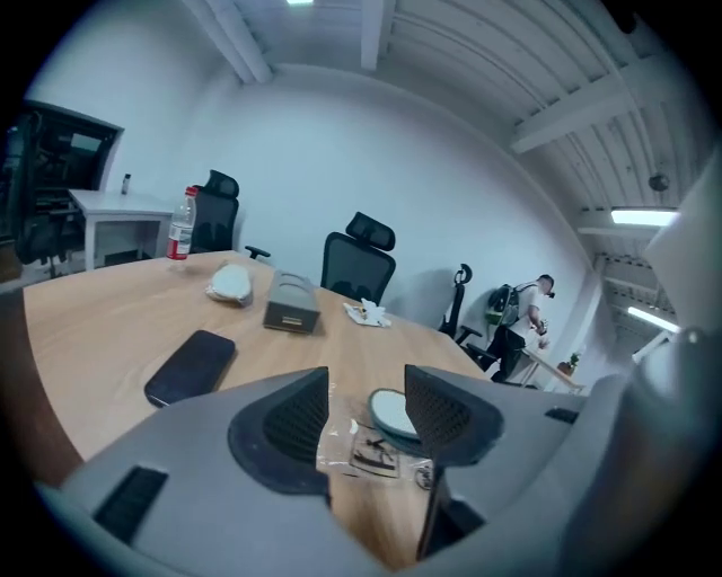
From where this photo was taken, how far away is the spot at (362, 367) in cm? Round it. Write numbers in words. Answer: Thirty-five centimetres
what depth is the spot at (487, 284) at
(Unit: cm) Round it. Write numbers in words. Answer: One hundred sixty-five centimetres
what depth is the spot at (452, 353) at
(Unit: cm) Round it. Write numbers in words. Answer: Sixty-four centimetres
For this image, determine the depth of the spot at (311, 219). (Unit: cm) Round it. Write numbers in words. Answer: One hundred forty-four centimetres
Find the depth of the spot at (451, 262). (Unit: cm) Round it. Write numbers in words. Answer: One hundred fifty-seven centimetres
How do the spot at (362, 399) and the spot at (501, 186) compare, which is closer to the camera? Answer: The spot at (362, 399)
Say how far the spot at (362, 367) is from the spot at (311, 219). (Unit: cm) Round it. Write numbers in words. Answer: One hundred forty-one centimetres
